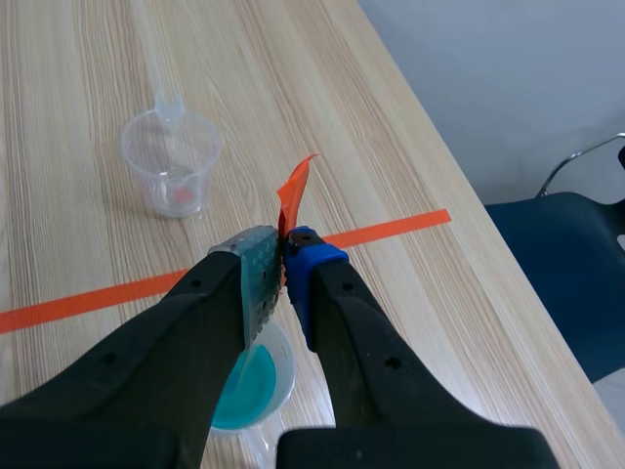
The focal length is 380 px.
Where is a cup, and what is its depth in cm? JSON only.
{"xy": [170, 146], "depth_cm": 46.8}
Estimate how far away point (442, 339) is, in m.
0.430
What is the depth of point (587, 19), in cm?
75.9
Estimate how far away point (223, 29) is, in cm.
58.4
